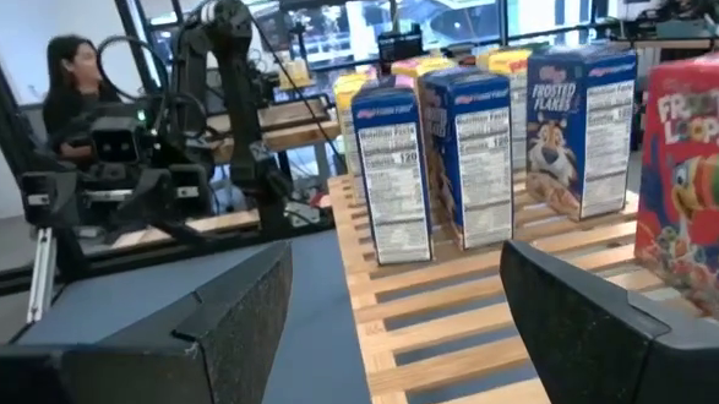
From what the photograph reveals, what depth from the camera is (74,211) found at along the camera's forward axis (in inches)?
16.31

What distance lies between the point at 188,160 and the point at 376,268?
36.9 cm

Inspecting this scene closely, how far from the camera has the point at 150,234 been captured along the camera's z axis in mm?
841

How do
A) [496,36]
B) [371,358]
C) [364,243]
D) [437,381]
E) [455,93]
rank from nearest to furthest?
[437,381], [371,358], [455,93], [364,243], [496,36]

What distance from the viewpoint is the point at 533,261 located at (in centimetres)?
9.0

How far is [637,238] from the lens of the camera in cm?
23.9

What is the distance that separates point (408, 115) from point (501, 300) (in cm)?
12.5

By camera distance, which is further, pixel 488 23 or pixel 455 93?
pixel 488 23

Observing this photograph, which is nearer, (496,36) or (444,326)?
(444,326)

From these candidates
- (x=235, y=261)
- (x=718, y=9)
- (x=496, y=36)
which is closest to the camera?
(x=235, y=261)

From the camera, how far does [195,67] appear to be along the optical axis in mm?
585

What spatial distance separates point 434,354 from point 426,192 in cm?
9.9

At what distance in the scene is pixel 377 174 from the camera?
260 mm

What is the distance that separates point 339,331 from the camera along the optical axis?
48.5 cm

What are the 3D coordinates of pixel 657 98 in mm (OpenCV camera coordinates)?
(154, -53, 201)

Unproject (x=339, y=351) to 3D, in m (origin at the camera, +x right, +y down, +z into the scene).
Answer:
(-0.022, 0.169, 0.454)

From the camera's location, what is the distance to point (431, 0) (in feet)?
13.922

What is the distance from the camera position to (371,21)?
4.149 meters

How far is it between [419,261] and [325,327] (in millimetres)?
252

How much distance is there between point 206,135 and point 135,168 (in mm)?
164

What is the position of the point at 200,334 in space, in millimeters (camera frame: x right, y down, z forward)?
(-24, 20, 61)

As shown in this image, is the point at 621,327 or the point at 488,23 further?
the point at 488,23

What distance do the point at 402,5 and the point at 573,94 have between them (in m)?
4.437
